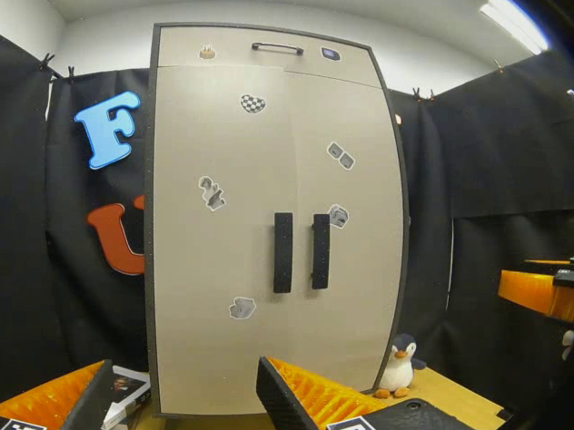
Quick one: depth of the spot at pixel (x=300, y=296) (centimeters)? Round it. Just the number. 51
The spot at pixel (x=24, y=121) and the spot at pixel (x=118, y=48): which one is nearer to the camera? spot at pixel (x=24, y=121)
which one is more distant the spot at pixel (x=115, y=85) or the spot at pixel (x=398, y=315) spot at pixel (x=115, y=85)
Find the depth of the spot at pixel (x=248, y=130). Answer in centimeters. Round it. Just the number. 49
